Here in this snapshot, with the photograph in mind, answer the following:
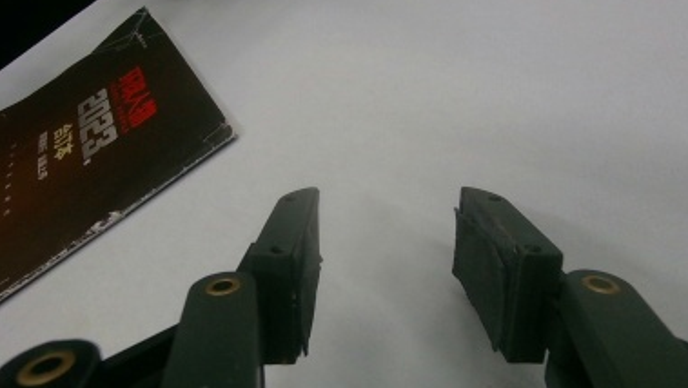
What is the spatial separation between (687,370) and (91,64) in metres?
0.38

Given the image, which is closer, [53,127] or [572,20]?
[572,20]

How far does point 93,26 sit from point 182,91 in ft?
0.79

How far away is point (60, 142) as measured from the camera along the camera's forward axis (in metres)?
0.25

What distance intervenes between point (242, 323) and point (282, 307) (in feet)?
0.05

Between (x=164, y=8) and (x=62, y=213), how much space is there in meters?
0.23

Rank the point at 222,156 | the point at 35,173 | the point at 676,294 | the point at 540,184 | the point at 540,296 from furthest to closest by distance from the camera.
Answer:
the point at 35,173 → the point at 222,156 → the point at 540,184 → the point at 676,294 → the point at 540,296

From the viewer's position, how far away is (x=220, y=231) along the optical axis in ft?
0.53

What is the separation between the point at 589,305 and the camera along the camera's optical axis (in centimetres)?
6.1

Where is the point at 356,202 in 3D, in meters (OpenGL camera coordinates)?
(0.005, -0.003, -0.147)

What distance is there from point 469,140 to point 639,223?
6.0cm

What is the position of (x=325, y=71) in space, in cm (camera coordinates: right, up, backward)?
(-0.9, 6.3, -20.4)

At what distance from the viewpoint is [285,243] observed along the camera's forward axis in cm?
7.5

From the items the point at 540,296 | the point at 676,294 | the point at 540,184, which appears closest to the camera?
the point at 540,296

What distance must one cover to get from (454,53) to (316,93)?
0.07 metres

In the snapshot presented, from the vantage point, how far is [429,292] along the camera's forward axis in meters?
0.12

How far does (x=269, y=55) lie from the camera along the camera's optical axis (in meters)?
0.23

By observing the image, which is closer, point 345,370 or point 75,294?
point 345,370

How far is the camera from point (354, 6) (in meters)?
0.23

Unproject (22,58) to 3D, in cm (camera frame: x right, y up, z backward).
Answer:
(-33.1, 13.9, -41.1)

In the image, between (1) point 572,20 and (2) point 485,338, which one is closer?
(2) point 485,338

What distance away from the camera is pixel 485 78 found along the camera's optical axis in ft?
0.53

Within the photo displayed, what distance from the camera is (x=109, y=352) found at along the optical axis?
14.0 cm
